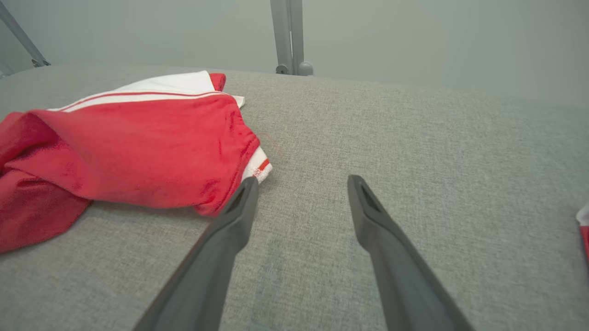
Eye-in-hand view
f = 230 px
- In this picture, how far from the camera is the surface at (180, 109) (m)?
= 0.164
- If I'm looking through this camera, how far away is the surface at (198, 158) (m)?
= 0.139
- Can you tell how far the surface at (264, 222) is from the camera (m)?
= 0.148
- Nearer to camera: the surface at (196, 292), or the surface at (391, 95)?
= surface at (196, 292)
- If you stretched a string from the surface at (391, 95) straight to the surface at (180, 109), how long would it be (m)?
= 0.215
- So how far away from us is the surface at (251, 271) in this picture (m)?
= 0.129
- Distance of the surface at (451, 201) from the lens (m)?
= 0.153
